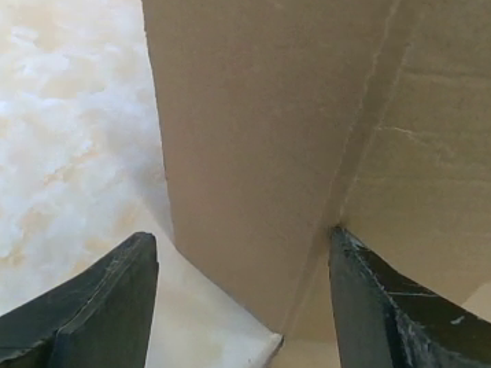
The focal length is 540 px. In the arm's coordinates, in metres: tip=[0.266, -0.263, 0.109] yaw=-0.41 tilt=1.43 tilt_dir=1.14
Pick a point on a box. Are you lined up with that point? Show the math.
Box: at (372, 70)
Where the gripper would land, going straight down: (216, 336)
Gap right in the picture ≈ 0.017 m
Gap up in the picture ≈ 0.004 m
Picture right, in the arm's axes = (cos(yaw), sin(yaw)) = (cos(-0.41), sin(-0.41)) = (0.917, -0.399)
Picture up, in the arm's axes = (-sin(yaw), cos(yaw)) = (0.399, 0.917)
Move = gap right · picture right + gap up · picture up = 0.017 · (0.917, -0.399) + 0.004 · (0.399, 0.917) = (0.017, -0.003) m
Target = tip + move = (0.266, -0.263) + (0.017, -0.003) = (0.283, -0.266) m
Length of the move = √(0.017² + (-0.003)²) = 0.017 m
Lined up (within 0.02 m)? 0.017 < 0.02, so yes
